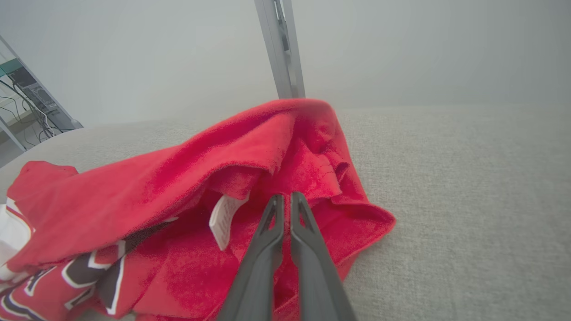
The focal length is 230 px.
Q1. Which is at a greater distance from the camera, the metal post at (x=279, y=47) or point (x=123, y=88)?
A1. point (x=123, y=88)

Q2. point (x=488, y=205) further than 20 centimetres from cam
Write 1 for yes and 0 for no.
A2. 0

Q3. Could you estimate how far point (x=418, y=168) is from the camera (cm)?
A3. 18.0 centimetres

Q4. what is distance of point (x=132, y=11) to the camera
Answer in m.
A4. 0.576 metres

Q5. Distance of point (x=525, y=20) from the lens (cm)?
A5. 37.7 centimetres

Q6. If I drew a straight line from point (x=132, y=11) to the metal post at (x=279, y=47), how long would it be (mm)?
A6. 387 millimetres

